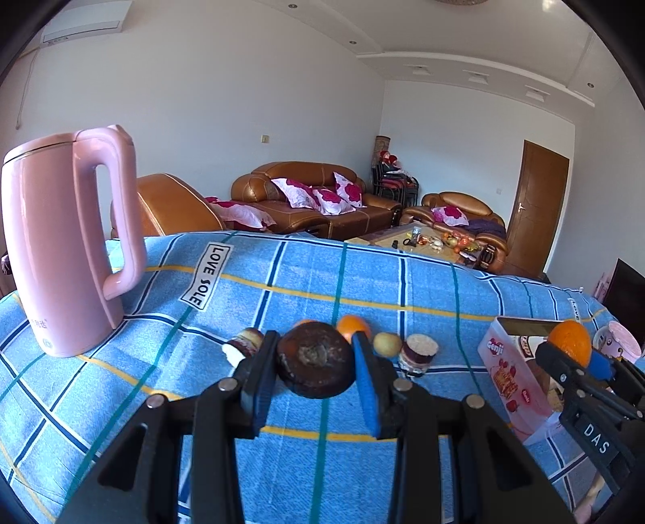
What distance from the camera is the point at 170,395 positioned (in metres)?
0.15

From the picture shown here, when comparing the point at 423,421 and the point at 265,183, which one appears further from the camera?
the point at 265,183

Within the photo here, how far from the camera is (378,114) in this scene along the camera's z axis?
3.65 m

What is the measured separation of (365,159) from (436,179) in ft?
4.14

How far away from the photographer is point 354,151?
351.9 centimetres

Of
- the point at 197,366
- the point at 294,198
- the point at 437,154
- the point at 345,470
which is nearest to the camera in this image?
the point at 345,470

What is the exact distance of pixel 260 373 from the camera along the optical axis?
0.265ft

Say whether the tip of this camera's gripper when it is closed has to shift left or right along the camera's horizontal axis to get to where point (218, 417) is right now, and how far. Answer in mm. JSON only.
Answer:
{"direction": "left", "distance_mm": 27}

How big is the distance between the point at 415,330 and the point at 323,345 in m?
0.20

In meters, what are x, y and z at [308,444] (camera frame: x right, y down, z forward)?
(-0.004, 0.117, 0.143)

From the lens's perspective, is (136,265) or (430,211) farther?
(430,211)

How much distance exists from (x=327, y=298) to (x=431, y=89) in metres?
4.69

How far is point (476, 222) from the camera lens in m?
2.79

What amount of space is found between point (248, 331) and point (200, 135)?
2.26 meters

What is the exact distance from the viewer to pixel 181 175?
180.6 centimetres

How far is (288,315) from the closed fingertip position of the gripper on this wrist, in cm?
13.3

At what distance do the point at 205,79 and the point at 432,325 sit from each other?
2.47 metres

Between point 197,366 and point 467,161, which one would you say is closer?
point 197,366

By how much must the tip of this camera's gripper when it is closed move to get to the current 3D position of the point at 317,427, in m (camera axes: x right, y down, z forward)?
(0.002, 0.076, 0.026)

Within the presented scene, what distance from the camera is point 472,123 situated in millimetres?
2843

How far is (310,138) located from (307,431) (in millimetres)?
3209

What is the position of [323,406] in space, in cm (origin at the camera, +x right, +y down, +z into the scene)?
(0.6, 10.3, 17.4)

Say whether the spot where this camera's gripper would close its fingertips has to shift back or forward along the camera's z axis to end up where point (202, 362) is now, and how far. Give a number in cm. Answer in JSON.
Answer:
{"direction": "forward", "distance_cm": 5.8}

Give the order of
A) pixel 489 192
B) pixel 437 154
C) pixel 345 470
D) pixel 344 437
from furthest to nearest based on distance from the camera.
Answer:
pixel 437 154, pixel 489 192, pixel 344 437, pixel 345 470

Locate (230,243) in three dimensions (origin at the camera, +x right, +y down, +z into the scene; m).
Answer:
(-0.109, -0.041, 0.303)

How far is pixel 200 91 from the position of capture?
1546mm

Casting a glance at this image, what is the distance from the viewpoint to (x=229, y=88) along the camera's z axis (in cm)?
174.6
